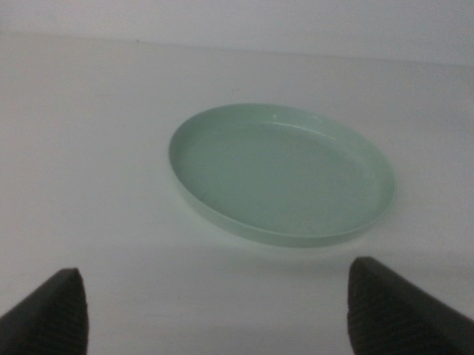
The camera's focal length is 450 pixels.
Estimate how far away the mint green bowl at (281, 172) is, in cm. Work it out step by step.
Physical span ≈ 18.1 cm
Opposite edges: (169, 149), (391, 202)
Span in pixels = √((391 − 169)² + (202 − 149)²) = 228 px
Distance = focal length × physical span / span in pixels = 450 × 18.1 / 228 = 35.7 cm
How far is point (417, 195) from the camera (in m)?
0.38
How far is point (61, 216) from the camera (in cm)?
32.2
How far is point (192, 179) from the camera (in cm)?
36.2
